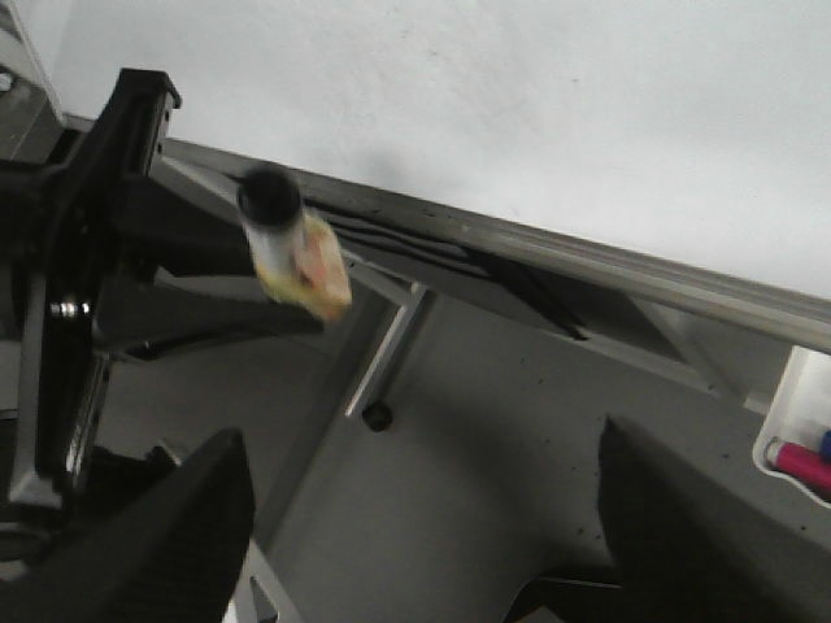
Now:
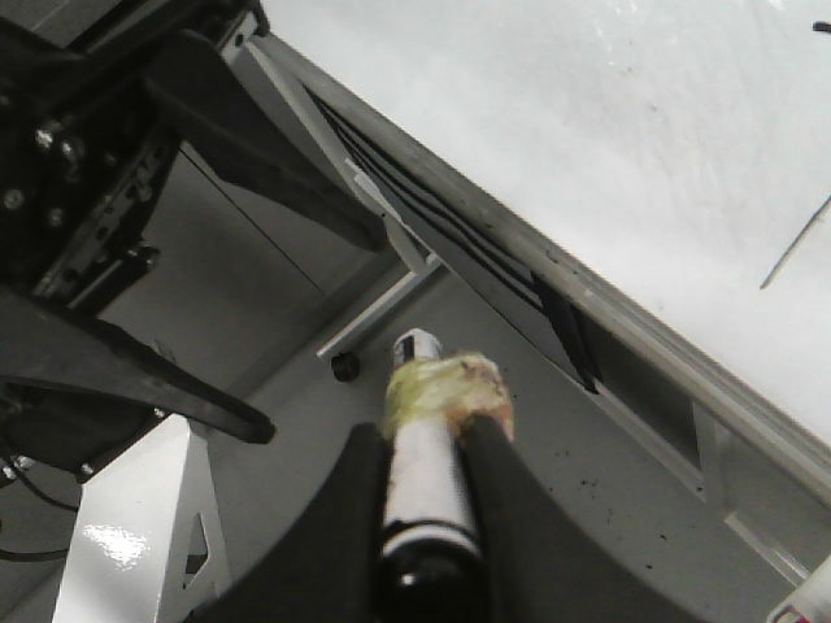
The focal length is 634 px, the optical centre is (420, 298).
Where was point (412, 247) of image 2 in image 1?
[393, 284]
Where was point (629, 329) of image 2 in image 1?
[503, 243]
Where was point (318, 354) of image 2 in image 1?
[348, 414]
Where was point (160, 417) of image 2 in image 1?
hidden
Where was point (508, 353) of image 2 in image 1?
[515, 345]
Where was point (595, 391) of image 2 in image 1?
[583, 337]
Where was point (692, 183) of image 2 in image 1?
[486, 99]
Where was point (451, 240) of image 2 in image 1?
[397, 253]
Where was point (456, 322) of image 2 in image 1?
[462, 335]
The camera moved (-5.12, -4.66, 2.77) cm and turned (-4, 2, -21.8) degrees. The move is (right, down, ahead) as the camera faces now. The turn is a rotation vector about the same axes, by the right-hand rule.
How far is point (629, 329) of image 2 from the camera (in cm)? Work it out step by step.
In image 1: (503, 243)
Lens distortion: small
Without the rotation = (503, 243) rotated by (4, -2, 21.8) degrees = (504, 230)
Disparity in x = 504 - 629 = -125 px
Pixels from centre = 504 - 420 = 84 px
Depth = (focal length * move right - pixels from centre * move ahead) / disparity = (634 * (-5.12) - 84 * 2.77) / (-125) = (-3246.08 - 232.68) / (-125) = -3478.76 / (-125) = 27.8 cm
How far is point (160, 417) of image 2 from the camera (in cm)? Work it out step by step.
In image 1: hidden, so can't triangulate
Estimated depth ≈ 51.3 cm
